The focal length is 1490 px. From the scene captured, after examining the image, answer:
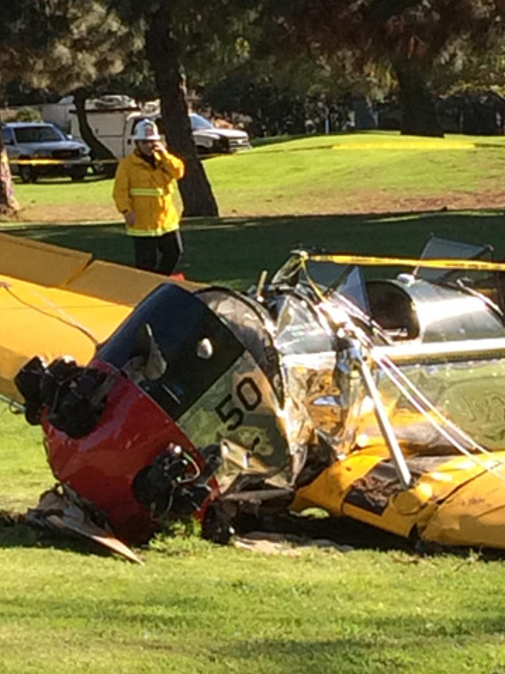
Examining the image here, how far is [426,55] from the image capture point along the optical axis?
31.7m

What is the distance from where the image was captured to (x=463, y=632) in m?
6.26

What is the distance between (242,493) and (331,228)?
18.2m

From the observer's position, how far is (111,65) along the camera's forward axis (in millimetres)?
34742

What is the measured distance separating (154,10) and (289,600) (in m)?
23.0

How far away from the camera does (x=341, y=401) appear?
8.96m

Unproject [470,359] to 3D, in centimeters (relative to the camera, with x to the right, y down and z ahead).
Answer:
(141, 15, 963)

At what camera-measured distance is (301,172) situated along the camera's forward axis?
43.6 meters

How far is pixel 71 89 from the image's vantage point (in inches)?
1430

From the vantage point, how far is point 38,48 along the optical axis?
28.0 metres

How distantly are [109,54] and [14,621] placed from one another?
28.2m

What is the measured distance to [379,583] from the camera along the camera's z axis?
7.44 m

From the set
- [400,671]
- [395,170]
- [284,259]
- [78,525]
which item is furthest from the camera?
[395,170]

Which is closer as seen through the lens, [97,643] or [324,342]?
[97,643]

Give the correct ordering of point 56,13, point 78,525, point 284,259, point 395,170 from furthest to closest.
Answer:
1. point 395,170
2. point 56,13
3. point 284,259
4. point 78,525

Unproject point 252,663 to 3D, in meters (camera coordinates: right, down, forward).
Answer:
(0.00, 1.25, 5.72)

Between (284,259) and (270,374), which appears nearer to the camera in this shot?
(270,374)

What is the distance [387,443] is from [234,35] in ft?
81.2

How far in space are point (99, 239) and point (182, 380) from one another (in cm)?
1778

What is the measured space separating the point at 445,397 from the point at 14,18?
19.3 metres

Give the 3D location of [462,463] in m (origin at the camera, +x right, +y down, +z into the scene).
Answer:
(1.25, 0.76, 8.88)

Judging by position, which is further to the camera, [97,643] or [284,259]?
[284,259]

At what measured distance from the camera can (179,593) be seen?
23.1 ft
